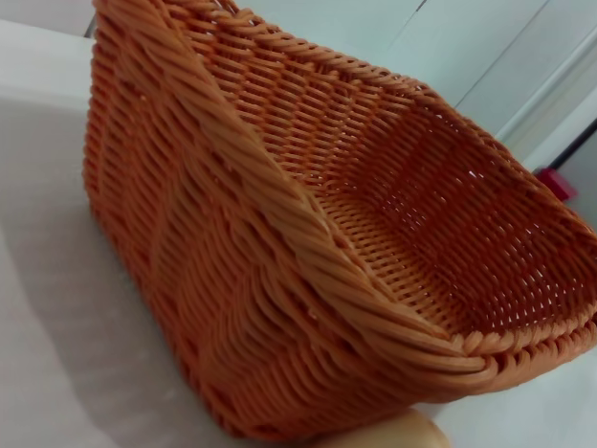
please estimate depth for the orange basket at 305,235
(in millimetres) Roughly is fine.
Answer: 144 mm.
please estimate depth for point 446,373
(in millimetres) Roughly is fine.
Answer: 138 mm.
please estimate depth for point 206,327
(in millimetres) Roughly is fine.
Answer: 193 mm.
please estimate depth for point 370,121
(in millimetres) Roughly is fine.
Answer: 400 mm.
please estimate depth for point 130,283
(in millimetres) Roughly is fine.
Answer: 241 mm.
